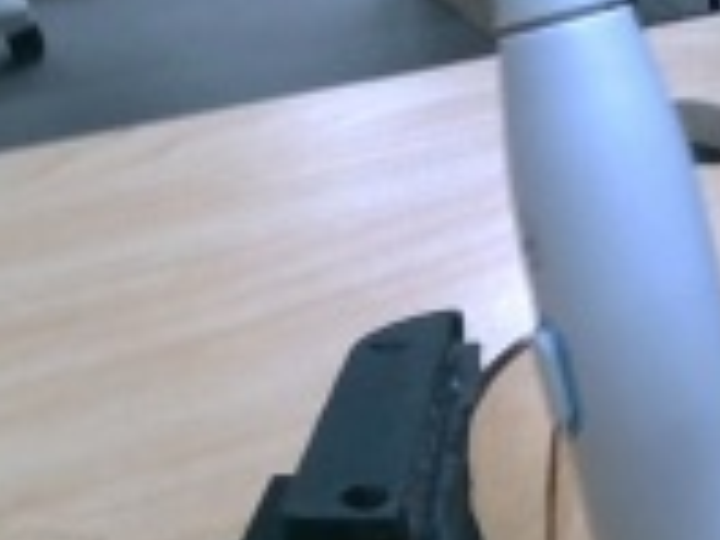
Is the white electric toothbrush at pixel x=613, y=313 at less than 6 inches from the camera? yep
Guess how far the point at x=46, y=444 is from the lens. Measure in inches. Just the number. 11.5
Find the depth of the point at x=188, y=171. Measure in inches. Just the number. 15.6
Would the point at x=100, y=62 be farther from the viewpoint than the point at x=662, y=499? yep
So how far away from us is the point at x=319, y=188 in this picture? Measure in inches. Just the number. 15.2
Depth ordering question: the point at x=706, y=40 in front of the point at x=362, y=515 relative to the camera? nope
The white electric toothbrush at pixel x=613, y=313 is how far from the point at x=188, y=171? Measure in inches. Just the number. 12.0
